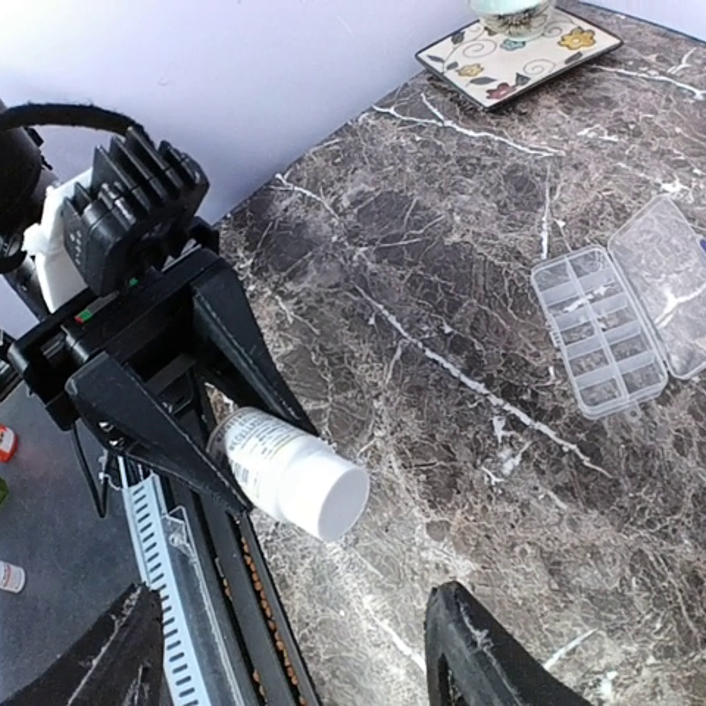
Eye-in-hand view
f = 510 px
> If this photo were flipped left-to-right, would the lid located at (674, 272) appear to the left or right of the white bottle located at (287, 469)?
Left
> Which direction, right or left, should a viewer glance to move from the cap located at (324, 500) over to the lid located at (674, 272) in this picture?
Right
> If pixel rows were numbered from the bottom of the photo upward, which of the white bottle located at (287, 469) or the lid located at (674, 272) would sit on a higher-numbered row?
The lid
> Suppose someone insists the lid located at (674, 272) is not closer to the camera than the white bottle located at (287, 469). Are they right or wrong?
Right
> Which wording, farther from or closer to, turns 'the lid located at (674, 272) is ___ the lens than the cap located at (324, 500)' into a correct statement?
Farther from
